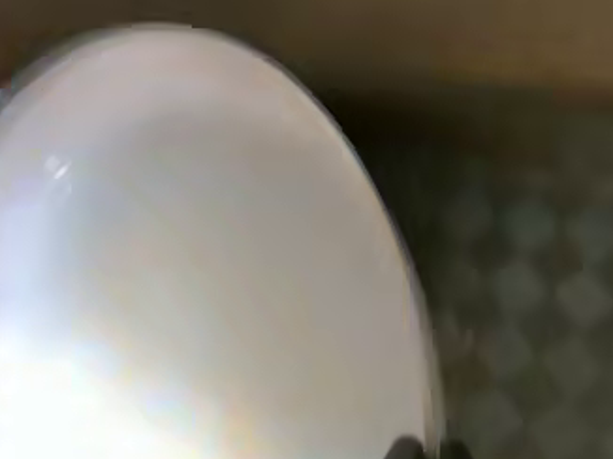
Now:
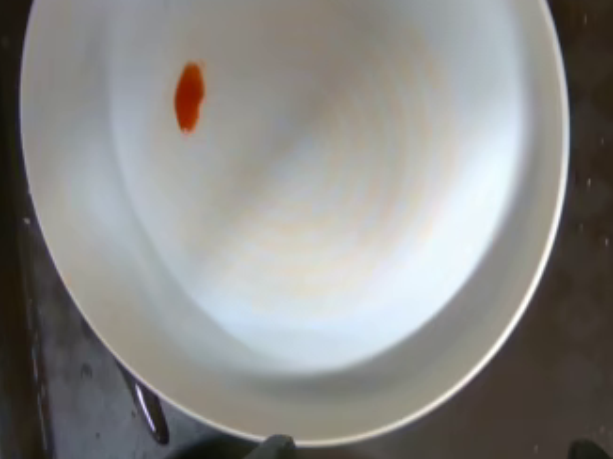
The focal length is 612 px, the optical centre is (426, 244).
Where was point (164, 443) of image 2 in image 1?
out of view
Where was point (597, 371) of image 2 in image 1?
out of view
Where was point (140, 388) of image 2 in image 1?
out of view
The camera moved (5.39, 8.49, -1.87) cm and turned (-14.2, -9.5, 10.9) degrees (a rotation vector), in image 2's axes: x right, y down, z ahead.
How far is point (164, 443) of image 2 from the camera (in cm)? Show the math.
In image 1: out of view, so can't triangulate
Depth by eye ≈ 24.6 cm
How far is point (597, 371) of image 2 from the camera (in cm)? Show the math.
In image 1: out of view, so can't triangulate
Depth by eye ≈ 18.2 cm
